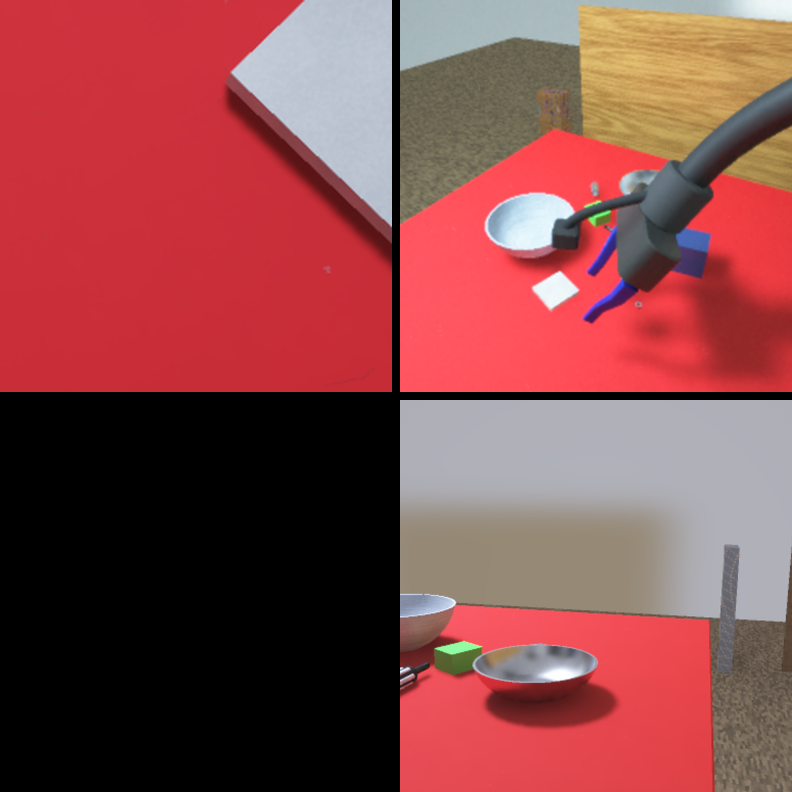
what depth is the point at column 107, row 126 at
[centimetres] Just the number. 16.7
what depth is the point at column 210, row 35 at
[centimetres] Just the number. 17.0
what depth is the point at column 164, row 370 at
[centimetres] Just the number. 16.4
